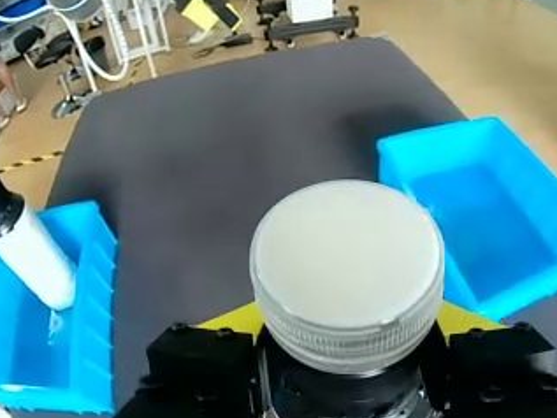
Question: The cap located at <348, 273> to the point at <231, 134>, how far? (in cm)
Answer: 51.2 centimeters

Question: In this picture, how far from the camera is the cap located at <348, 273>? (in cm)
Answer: 7.5 centimeters

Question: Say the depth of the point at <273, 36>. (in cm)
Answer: 232.0 centimeters

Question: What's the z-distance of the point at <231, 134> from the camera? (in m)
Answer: 0.563 meters

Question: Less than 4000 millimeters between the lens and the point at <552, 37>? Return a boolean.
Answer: True

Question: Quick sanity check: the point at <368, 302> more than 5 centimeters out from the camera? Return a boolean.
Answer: True

